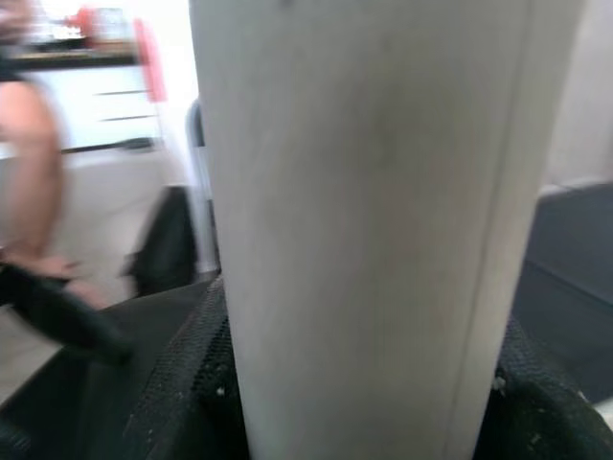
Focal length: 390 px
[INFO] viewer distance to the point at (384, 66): 4.3 centimeters
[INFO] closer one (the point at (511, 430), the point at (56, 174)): the point at (511, 430)
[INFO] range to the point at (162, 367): 6.0 centimeters
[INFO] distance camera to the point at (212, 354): 6.1 centimeters
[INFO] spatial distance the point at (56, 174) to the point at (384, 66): 104.3 centimeters
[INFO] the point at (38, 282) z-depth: 18.6 centimeters
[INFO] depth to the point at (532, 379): 5.7 centimeters
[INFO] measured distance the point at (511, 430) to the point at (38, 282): 20.5 centimeters
